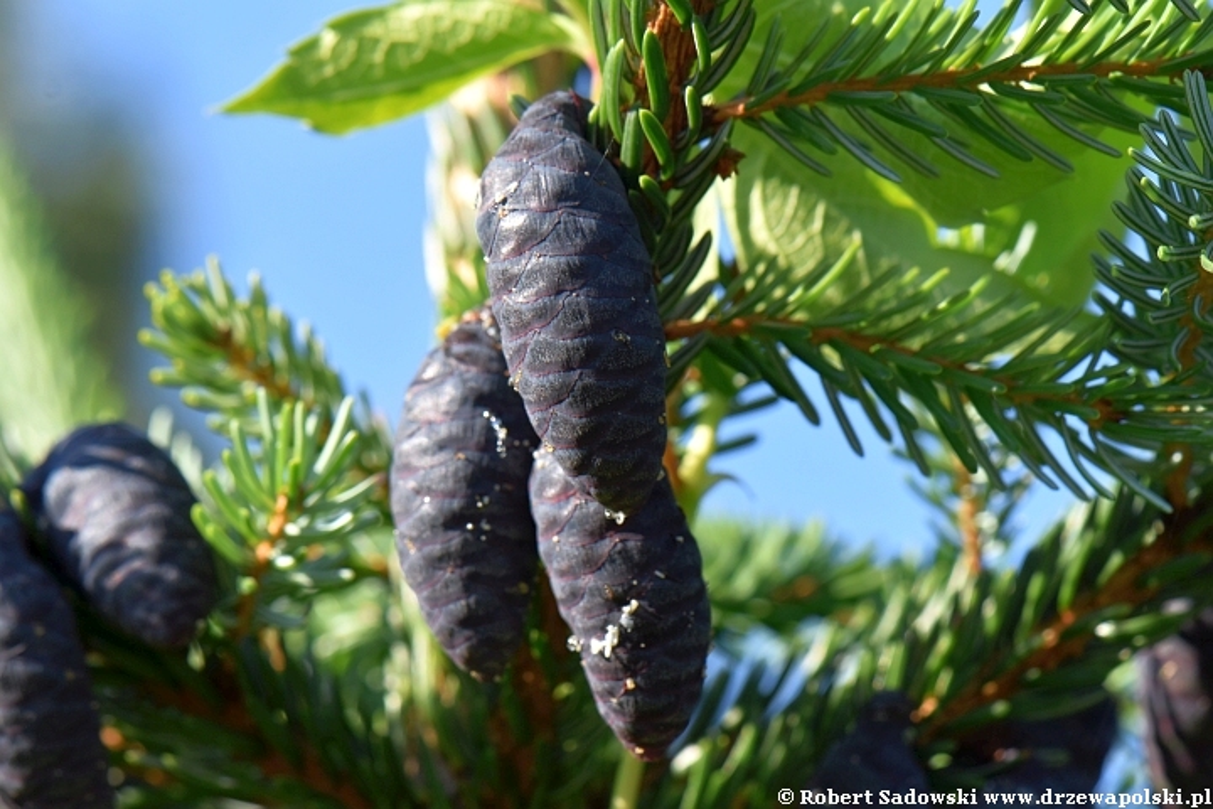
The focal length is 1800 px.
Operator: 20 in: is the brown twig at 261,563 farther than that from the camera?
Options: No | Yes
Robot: No
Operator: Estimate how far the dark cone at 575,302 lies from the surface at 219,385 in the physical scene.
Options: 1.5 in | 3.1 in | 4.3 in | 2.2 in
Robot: 4.3 in
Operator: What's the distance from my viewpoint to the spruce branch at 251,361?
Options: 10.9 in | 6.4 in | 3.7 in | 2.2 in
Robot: 10.9 in
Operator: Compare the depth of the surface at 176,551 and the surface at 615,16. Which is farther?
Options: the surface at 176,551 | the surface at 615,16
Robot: the surface at 176,551
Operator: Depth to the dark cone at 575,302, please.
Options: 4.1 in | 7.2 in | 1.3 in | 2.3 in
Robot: 7.2 in
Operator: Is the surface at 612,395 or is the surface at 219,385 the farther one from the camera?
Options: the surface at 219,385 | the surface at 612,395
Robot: the surface at 219,385
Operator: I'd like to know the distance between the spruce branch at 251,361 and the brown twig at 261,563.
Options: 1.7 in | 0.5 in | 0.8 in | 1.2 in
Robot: 1.7 in
